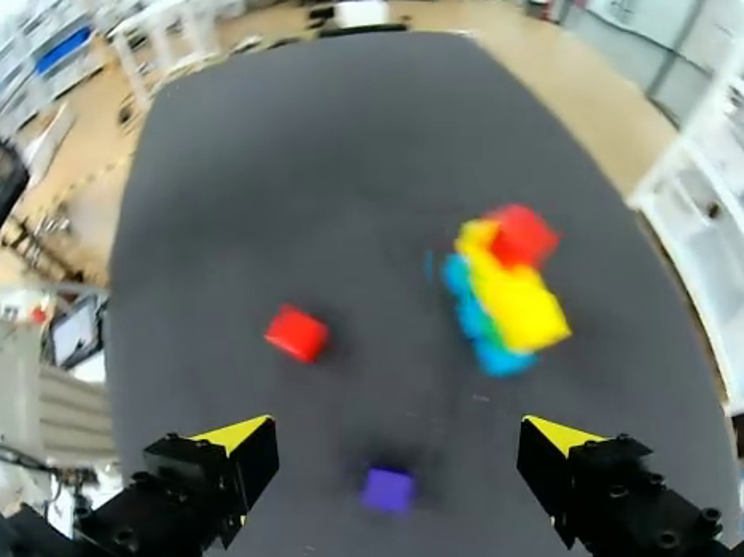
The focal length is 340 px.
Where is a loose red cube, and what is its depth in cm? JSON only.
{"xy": [297, 333], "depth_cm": 24.5}
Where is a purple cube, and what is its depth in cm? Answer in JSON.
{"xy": [387, 487], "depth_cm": 20.7}
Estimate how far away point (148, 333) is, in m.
0.255
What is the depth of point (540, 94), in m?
1.679
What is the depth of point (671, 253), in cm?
118.2
